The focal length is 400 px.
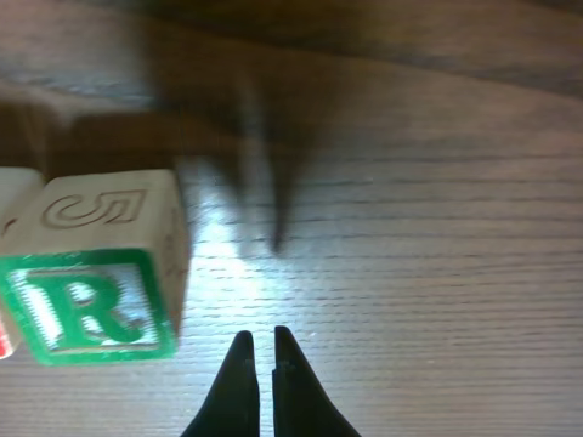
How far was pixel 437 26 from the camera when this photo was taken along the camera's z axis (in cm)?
8.0

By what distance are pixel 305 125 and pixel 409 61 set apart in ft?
0.08

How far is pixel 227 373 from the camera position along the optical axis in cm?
7.1

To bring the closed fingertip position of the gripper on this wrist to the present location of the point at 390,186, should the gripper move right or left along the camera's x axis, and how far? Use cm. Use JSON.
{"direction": "right", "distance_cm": 3.4}

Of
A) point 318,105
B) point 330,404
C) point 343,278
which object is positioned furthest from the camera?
point 343,278

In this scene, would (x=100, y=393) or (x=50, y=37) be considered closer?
(x=50, y=37)

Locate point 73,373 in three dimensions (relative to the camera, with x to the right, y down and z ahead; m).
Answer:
(-0.073, 0.052, 0.125)

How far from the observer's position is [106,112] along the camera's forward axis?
0.08 meters

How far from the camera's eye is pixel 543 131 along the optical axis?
96 mm

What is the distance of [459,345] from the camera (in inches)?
5.34

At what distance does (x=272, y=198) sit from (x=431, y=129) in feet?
0.13

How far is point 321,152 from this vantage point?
0.302 feet

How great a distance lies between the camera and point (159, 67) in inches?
3.06

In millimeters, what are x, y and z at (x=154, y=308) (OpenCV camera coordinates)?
(-26, 17, 72)

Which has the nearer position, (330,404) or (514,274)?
(330,404)

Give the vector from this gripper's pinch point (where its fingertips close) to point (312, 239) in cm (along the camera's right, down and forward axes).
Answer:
(1.5, -2.9, 1.1)

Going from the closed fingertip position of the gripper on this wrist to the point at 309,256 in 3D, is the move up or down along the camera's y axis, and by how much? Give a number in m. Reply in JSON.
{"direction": "up", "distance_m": 0.024}

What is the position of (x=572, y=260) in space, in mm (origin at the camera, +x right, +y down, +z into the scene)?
(79, 12, 120)

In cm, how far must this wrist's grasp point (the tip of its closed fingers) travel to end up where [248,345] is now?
1.4

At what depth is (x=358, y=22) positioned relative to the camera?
0.08 metres

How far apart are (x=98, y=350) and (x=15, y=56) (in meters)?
0.06

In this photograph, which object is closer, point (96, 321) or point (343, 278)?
point (96, 321)

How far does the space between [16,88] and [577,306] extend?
0.540 feet

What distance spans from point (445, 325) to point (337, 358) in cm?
3.6

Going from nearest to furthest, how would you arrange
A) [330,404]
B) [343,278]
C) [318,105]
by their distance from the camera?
[330,404] < [318,105] < [343,278]

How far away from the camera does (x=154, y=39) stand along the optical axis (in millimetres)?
75
